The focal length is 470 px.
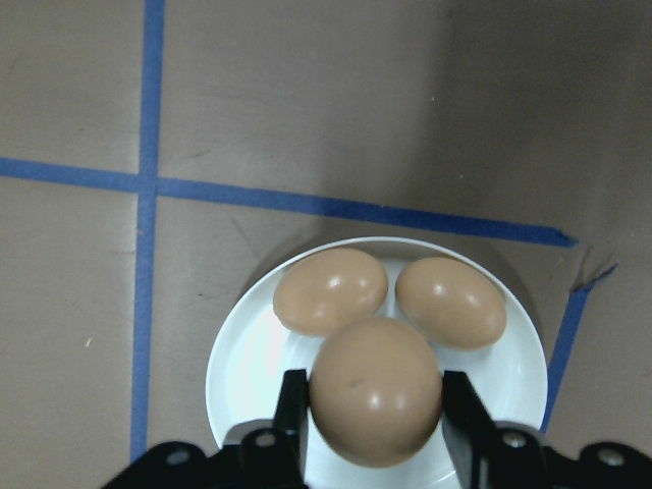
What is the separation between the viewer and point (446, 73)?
22.8cm

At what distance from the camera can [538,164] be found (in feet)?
0.781

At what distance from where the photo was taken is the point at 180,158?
0.241 metres

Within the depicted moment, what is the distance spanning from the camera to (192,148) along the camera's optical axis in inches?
9.42

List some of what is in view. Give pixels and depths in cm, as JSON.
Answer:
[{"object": "brown egg", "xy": [376, 389], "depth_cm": 12.4}]

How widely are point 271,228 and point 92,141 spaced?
0.330ft

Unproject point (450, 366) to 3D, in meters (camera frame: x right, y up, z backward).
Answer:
(0.067, -0.067, -0.261)

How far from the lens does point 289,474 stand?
3.87 inches

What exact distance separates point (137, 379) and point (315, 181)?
15.5 cm

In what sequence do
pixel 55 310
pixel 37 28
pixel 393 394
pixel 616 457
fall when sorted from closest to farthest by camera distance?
1. pixel 616 457
2. pixel 393 394
3. pixel 37 28
4. pixel 55 310

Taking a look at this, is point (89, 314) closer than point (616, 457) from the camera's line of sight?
No

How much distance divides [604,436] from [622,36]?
0.220 meters

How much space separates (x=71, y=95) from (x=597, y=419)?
0.336m

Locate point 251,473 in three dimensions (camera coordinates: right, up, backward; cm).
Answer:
(-1.7, -4.8, -9.8)

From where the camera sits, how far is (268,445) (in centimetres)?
10.7

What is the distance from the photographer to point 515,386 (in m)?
0.259

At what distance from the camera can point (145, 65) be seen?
9.04 inches
